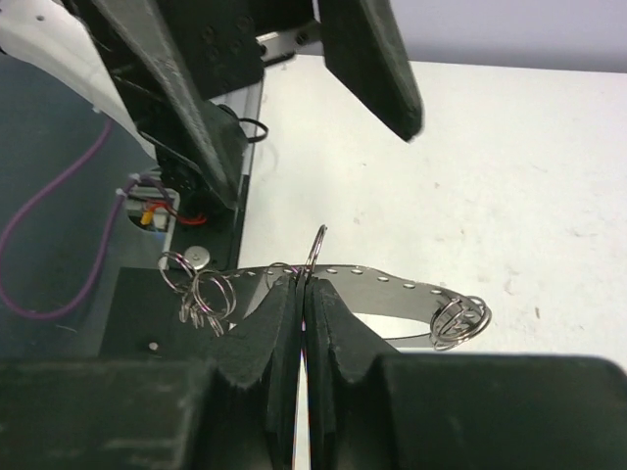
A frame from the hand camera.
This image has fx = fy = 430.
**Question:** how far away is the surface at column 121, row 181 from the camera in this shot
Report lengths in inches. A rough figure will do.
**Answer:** 21

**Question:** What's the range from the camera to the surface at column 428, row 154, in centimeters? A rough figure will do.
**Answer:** 58

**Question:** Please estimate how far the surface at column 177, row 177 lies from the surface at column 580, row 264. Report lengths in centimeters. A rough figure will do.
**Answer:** 48

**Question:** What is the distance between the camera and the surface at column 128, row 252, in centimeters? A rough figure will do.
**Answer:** 50

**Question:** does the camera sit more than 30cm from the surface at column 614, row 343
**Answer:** yes

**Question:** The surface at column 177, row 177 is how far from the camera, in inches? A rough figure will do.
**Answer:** 17

